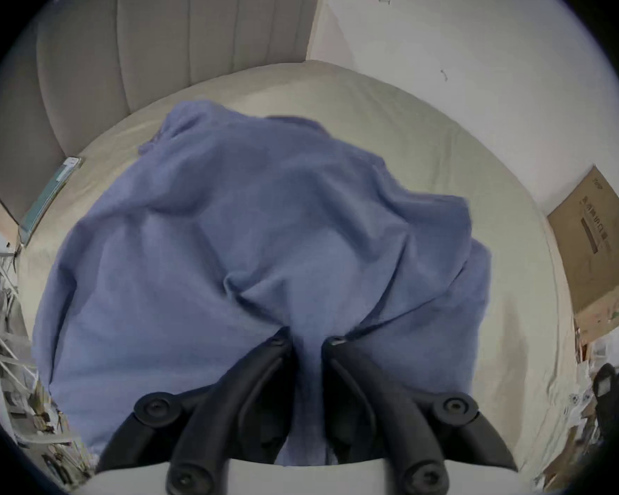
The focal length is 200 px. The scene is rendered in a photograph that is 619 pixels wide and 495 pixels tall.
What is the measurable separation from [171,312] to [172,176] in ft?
0.35

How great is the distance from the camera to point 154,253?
0.388ft

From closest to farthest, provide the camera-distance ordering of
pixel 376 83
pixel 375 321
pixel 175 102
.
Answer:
pixel 375 321
pixel 175 102
pixel 376 83

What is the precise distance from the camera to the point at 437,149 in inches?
12.54

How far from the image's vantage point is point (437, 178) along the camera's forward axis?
253 millimetres

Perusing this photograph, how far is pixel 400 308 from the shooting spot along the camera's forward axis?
14.6 cm

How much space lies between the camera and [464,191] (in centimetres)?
26.3

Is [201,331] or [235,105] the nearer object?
[201,331]

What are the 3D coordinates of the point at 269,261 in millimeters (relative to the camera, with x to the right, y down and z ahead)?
(-27, 9, 133)

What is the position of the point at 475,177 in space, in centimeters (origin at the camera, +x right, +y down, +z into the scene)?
(35.2, -14.7, 31.1)

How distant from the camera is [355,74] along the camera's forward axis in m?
0.59

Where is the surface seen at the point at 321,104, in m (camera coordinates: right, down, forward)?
(0.023, -0.260, 0.303)

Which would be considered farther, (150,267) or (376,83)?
(376,83)

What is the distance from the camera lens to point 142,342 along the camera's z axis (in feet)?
0.30

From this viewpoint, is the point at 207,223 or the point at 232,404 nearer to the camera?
the point at 232,404

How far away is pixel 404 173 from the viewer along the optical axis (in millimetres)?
234

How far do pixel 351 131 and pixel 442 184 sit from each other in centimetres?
16.0

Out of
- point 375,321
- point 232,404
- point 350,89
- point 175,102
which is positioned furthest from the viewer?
point 350,89

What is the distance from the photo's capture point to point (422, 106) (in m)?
0.53

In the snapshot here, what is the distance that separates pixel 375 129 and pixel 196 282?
13.25 inches

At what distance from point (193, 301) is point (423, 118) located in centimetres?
63.5

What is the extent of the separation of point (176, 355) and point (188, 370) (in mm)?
12

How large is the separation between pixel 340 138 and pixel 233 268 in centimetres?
21.9
